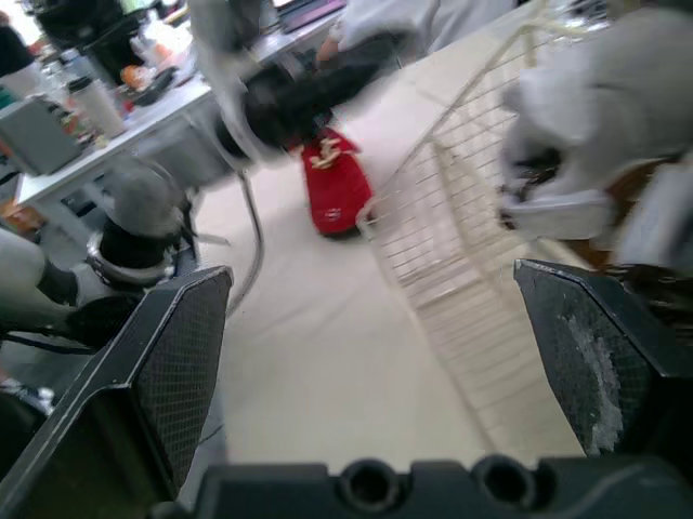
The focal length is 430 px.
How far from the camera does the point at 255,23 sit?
0.878 feet

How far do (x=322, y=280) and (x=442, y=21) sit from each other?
68.4 cm

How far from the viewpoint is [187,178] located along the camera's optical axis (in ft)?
1.066

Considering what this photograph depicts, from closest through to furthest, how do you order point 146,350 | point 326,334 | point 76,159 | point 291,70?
point 146,350
point 291,70
point 326,334
point 76,159

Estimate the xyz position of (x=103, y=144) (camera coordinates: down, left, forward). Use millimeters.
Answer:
(-304, 655, 1113)

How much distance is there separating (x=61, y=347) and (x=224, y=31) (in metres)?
0.315

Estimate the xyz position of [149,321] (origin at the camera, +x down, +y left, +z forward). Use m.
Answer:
(0.010, 0.033, 0.068)

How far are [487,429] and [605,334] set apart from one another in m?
0.223

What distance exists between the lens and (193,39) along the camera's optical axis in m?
0.272

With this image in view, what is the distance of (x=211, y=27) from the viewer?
0.258m

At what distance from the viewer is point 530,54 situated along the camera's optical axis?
0.248 meters

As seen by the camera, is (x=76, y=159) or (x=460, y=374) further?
(x=76, y=159)

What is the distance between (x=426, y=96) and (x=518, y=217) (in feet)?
1.600

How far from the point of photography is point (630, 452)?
62 mm

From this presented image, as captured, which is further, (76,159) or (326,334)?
(76,159)

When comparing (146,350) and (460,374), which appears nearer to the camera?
(146,350)

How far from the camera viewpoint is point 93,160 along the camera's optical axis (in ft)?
3.485

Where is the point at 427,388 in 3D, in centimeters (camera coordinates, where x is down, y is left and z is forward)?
(9.3, -5.5, 29.9)

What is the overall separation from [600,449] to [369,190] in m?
0.392

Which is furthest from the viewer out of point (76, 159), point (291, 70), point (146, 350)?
point (76, 159)

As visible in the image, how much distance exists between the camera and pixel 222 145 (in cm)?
30.1

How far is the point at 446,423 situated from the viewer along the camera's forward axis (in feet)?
0.907
